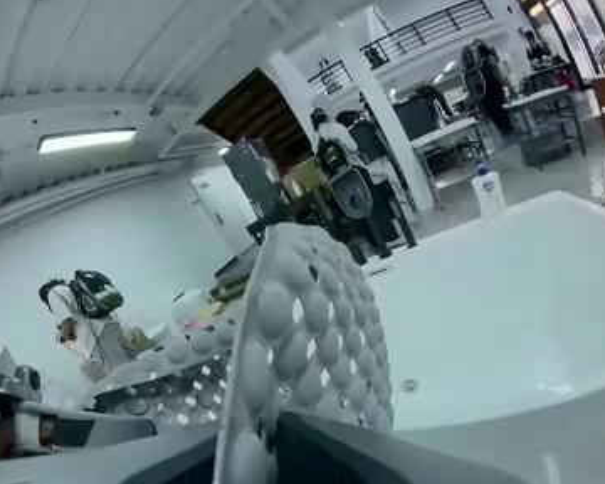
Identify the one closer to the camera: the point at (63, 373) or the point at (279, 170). The point at (63, 373).
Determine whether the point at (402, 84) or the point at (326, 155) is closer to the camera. The point at (326, 155).
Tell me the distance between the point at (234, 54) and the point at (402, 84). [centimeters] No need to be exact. Roughly 442 cm.
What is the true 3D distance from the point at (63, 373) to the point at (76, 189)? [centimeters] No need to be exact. Roughly 216 cm.
